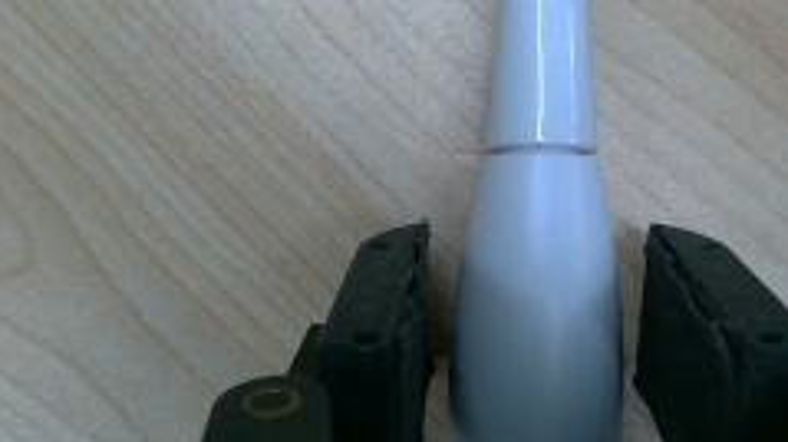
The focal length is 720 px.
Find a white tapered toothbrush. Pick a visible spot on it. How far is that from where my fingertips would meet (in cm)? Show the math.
Where the fingertips would meet: at (533, 278), depth ≈ 11.2 cm
White tapered toothbrush: at (539, 173), depth ≈ 8.2 cm
Forward = object depth - fingertip depth = 8.2 - 11.2 = -3.0 cm
Right of the fingertips ≈ -0.2 cm
Down from the fingertips ≈ -1.4 cm
Straight-line distance = sqrt(forward^2 + right^2 + down^2) = sqrt((-3.0)^2 + (-0.2)^2 + (-1.4)^2) = 3.3 cm
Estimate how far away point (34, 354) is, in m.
0.110
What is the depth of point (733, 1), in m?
0.113
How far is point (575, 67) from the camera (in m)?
0.084
